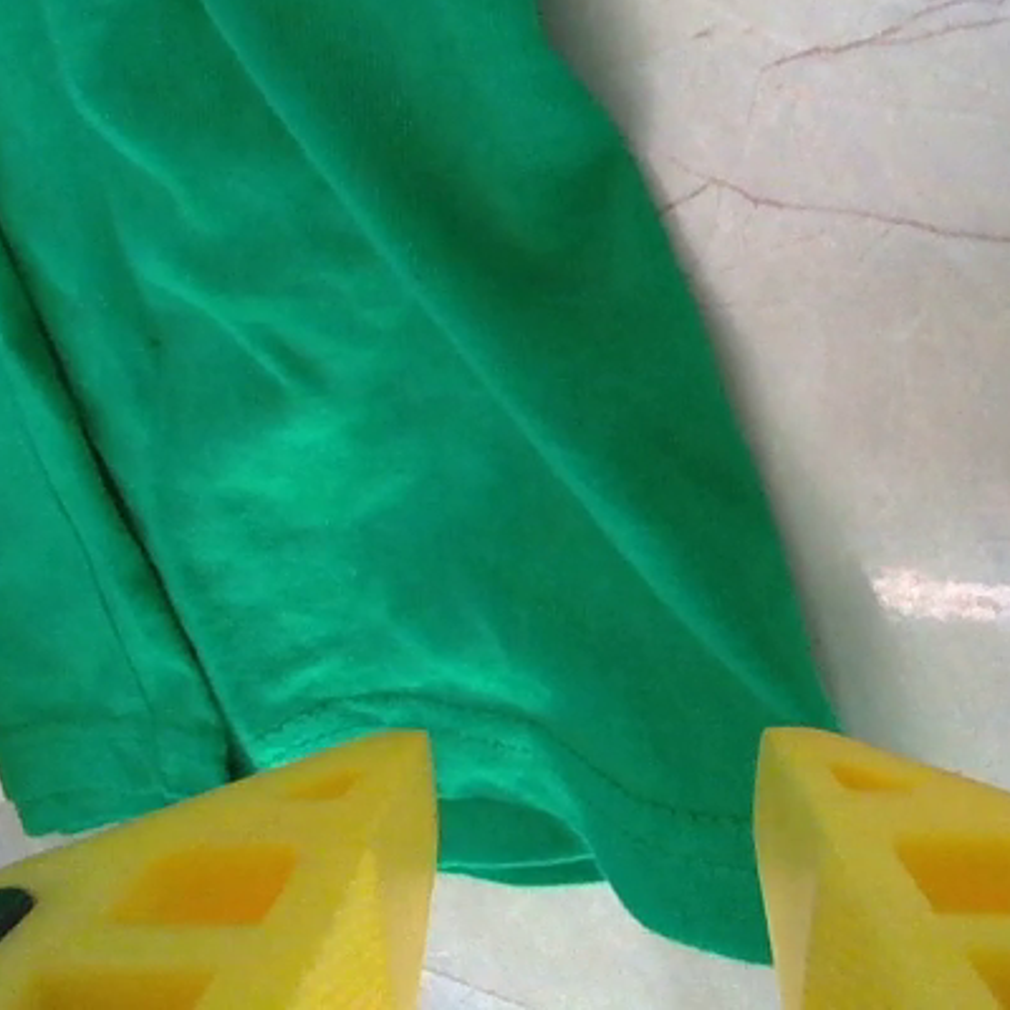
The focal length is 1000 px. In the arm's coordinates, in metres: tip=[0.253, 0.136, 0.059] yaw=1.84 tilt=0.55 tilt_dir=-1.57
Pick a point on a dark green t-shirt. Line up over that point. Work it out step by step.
Dark green t-shirt: at (286, 304)
Spot straight below the gripper: (757, 590)
Gap right in the picture: about -0.074 m
Gap up in the picture: about 0.031 m
Picture right, in the arm's axes = (cos(yaw), sin(yaw)) = (cos(1.84), sin(1.84)) = (-0.266, 0.964)
Picture up, in the arm's axes = (-sin(yaw), cos(yaw)) = (-0.964, -0.266)
Move = gap right * picture right + gap up * picture up = -0.074 * (-0.266, 0.964) + 0.031 * (-0.964, -0.266) = (-0.010, -0.080) m
Target = tip + move = (0.253, 0.136) + (-0.010, -0.080) = (0.243, 0.056) m
Length of the move = sqrt((-0.010)^2 + (-0.080)^2) = 0.081 m
Lined up already (within 0.02 m)? 0.081 >= 0.02, so no
